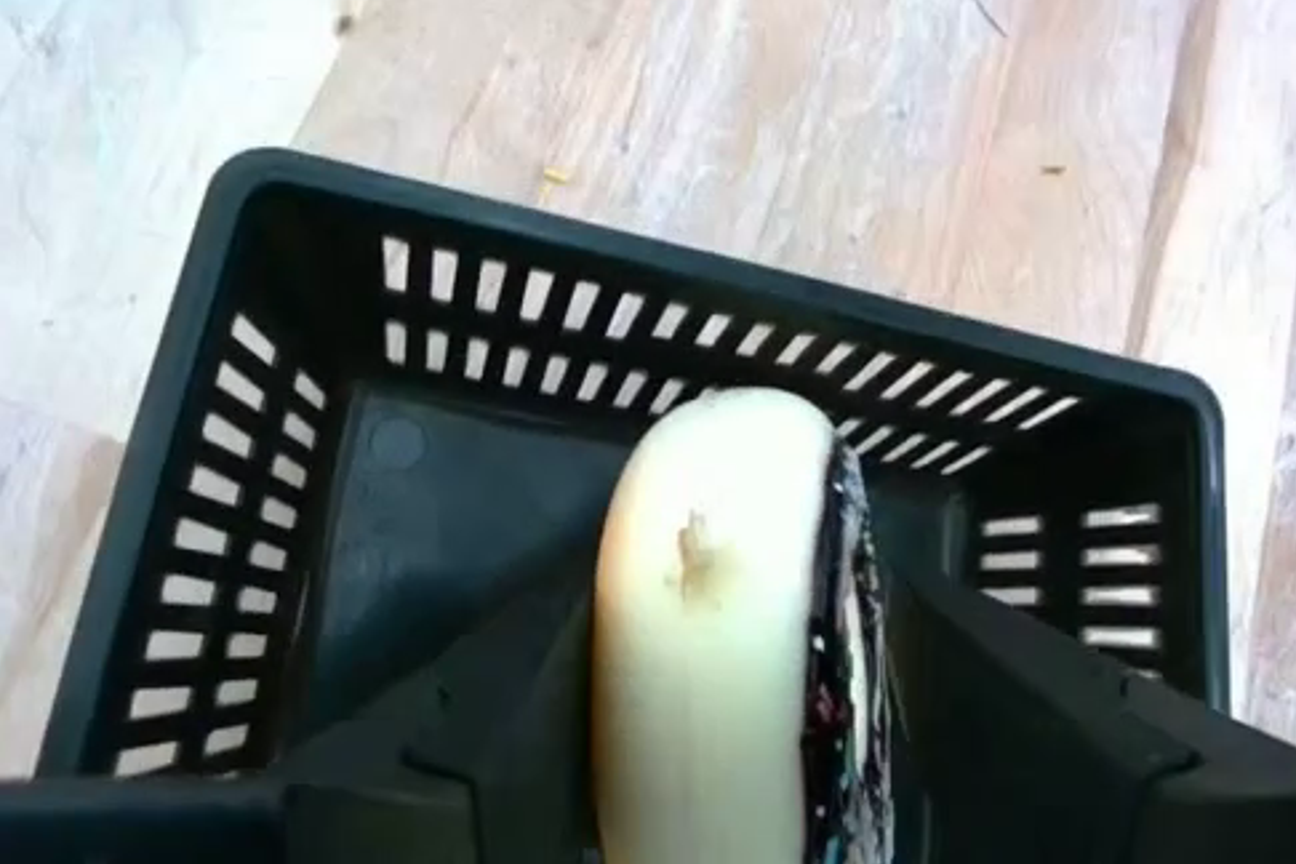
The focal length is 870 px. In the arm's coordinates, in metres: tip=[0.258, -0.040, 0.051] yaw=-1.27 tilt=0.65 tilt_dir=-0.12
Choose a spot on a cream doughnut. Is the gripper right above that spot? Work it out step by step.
Cream doughnut: pixel (718, 633)
Going straight down, the gripper lands at: (737, 592)
Error right in the picture: about -0.010 m
Error up in the picture: about -0.005 m
Picture right, in the arm's axes = (cos(yaw), sin(yaw)) = (cos(-1.27), sin(-1.27)) = (0.296, -0.955)
Picture up, in the arm's axes = (-sin(yaw), cos(yaw)) = (0.955, 0.296)
Move = error right * picture right + error up * picture up = -0.010 * (0.296, -0.955) + (-0.005) * (0.955, 0.296) = (-0.008, 0.008) m
Target = tip + move = (0.258, -0.040) + (-0.008, 0.008) = (0.250, -0.032) m
Length of the move = sqrt((-0.008)^2 + 0.008^2) = 0.011 m
Lined up (within 0.02 m)? 0.011 < 0.02, so yes
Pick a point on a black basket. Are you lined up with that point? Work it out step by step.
Black basket: pixel (332, 353)
Going straight down, the gripper lands at: (737, 592)
Error right in the picture: about -0.056 m
Error up in the picture: about 0.043 m
Picture right, in the arm's axes = (cos(yaw), sin(yaw)) = (cos(-1.27), sin(-1.27)) = (0.296, -0.955)
Picture up, in the arm's axes = (-sin(yaw), cos(yaw)) = (0.955, 0.296)
Move = error right * picture right + error up * picture up = -0.056 * (0.296, -0.955) + 0.043 * (0.955, 0.296) = (0.024, 0.066) m
Target = tip + move = (0.258, -0.040) + (0.024, 0.066) = (0.282, 0.026) m
Length of the move = sqrt(0.024^2 + 0.066^2) = 0.070 m
Lined up (within 0.02 m)? 0.070 >= 0.02, so no
